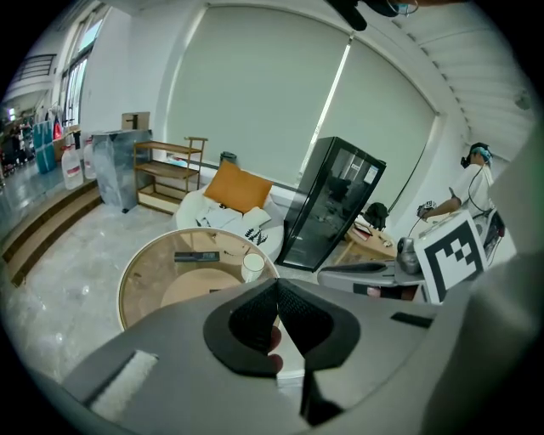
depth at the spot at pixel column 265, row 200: 119 centimeters
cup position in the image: column 252, row 267
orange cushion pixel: column 238, row 189
